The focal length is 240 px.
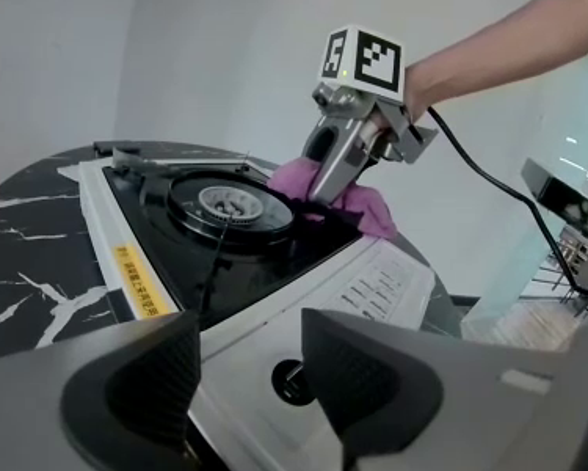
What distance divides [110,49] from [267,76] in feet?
2.032

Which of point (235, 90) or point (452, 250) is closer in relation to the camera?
point (235, 90)

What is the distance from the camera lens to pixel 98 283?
17.7cm

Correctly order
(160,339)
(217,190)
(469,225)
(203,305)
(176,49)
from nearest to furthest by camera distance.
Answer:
(160,339) < (203,305) < (217,190) < (176,49) < (469,225)

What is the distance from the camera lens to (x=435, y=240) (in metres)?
1.277

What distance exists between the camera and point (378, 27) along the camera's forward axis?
0.713 m

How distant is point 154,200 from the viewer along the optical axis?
0.595ft

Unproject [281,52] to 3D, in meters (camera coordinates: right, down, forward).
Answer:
(-0.027, -0.684, 0.730)

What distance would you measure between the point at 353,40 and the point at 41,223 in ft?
1.301

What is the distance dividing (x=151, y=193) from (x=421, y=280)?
10.58 inches

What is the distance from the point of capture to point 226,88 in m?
0.777

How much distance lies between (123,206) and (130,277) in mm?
78

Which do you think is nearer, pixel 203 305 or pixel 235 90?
pixel 203 305

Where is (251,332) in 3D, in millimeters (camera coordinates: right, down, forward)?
(-21, 50, 119)

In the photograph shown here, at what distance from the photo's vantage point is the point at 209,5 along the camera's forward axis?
59.0 cm

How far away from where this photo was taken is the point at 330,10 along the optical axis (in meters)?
0.661

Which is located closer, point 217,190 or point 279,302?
point 279,302

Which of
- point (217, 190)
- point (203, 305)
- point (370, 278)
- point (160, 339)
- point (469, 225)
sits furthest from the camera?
point (469, 225)

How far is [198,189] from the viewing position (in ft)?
0.756

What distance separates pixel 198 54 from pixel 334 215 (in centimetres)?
88.1

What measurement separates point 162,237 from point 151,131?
3.101 feet

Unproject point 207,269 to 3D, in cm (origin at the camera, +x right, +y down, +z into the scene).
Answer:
(-5.4, 2.3, 14.5)

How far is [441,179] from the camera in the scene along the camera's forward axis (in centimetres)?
106.9
